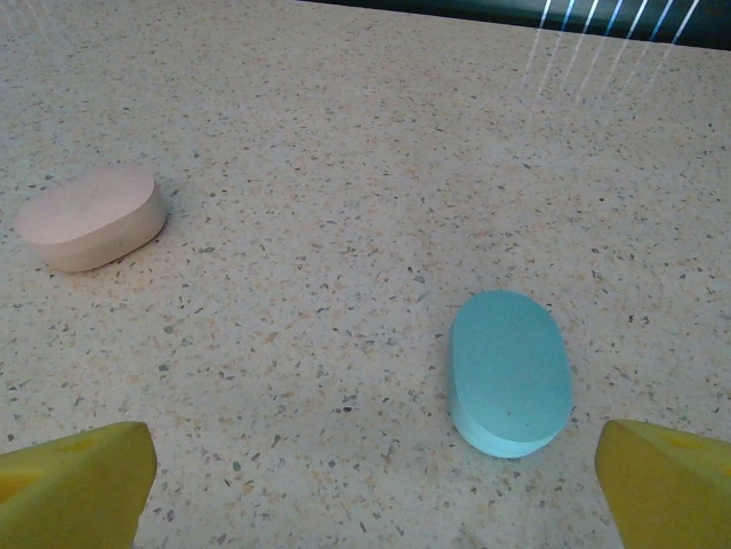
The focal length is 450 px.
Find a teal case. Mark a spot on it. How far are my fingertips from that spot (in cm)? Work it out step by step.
Where the fingertips would meet: pixel (373, 445), depth ≈ 9.3 cm
Teal case: pixel (511, 371), depth ≈ 15.2 cm
Ahead = object depth - fingertip depth = 15.2 - 9.3 = 5.9 cm
Right of the fingertips ≈ 4.8 cm
Down from the fingertips ≈ -0.3 cm
Total distance = √(ahead² + right² + down²) = √(5.9² + 4.8² + (-0.3)²) = 7.6 cm
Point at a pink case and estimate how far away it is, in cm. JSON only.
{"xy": [93, 219], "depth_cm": 18.9}
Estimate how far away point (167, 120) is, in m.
0.275
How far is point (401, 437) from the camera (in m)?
0.162
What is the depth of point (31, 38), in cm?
33.3
